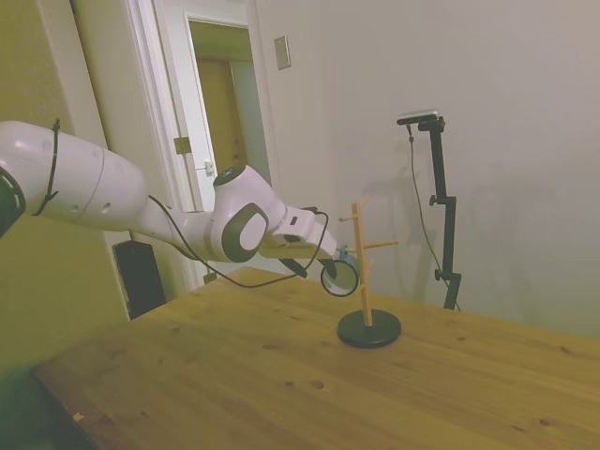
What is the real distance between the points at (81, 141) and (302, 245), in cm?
43.7
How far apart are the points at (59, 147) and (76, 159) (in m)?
0.021
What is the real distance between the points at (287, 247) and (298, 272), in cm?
12.2
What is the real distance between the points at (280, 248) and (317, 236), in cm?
11.6
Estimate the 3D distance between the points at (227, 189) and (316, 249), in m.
0.224
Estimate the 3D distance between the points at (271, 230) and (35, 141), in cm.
40.2
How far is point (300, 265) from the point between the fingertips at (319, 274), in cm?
5.0
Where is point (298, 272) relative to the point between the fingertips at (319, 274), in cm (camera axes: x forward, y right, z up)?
0.7, -5.0, 0.4
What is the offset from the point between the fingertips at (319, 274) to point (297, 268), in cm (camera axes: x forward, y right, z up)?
-0.1, -5.2, 1.4
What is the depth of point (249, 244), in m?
0.641
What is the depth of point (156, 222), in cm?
63.4
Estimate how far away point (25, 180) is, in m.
0.403
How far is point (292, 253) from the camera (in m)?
0.799
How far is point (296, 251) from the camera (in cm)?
78.6
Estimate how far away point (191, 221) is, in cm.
69.1
